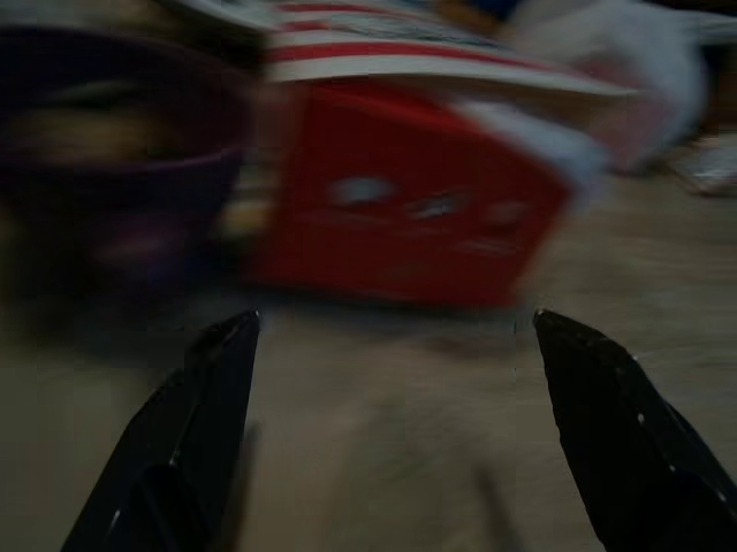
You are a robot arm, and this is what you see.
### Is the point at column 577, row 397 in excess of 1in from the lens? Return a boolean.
true

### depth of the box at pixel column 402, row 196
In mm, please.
168mm

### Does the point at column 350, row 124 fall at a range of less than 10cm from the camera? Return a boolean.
false

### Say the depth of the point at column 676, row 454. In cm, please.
6.5cm

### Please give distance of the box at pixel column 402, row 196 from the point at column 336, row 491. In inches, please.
4.0in

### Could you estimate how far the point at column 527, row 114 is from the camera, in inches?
7.0in

